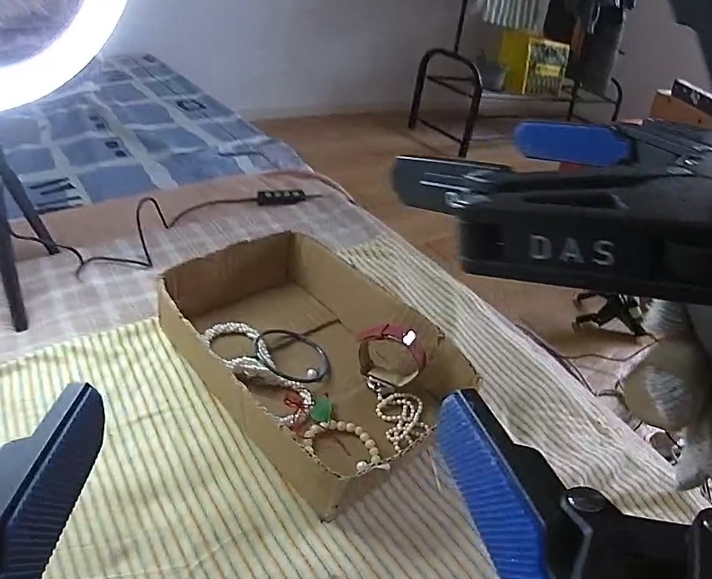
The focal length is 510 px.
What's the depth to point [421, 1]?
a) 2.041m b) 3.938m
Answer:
a)
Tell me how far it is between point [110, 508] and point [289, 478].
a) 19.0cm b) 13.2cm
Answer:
b)
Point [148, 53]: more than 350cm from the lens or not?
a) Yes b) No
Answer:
b)
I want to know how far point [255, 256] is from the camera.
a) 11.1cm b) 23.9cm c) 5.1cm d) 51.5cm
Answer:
d)
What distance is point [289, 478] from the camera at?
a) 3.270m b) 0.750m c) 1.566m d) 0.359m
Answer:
d)
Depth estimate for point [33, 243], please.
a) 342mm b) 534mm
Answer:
b)
